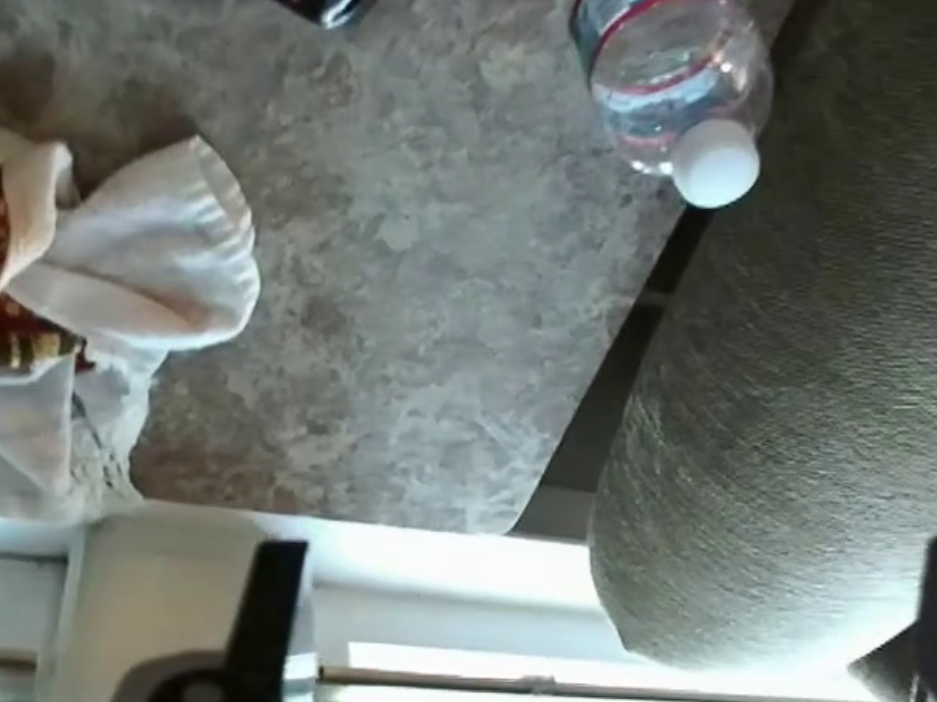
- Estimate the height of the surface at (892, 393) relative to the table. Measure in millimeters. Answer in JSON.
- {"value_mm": 167}
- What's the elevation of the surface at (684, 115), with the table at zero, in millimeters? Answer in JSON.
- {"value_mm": 177}
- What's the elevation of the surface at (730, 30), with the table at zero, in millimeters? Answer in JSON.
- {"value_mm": 153}
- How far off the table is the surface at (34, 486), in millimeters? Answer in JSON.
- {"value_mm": 61}
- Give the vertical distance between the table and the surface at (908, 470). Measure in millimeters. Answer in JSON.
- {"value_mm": 182}
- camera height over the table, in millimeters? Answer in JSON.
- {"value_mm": 505}
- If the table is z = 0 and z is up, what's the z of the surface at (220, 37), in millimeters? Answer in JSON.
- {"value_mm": 0}
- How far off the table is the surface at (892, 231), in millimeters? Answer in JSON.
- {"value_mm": 135}
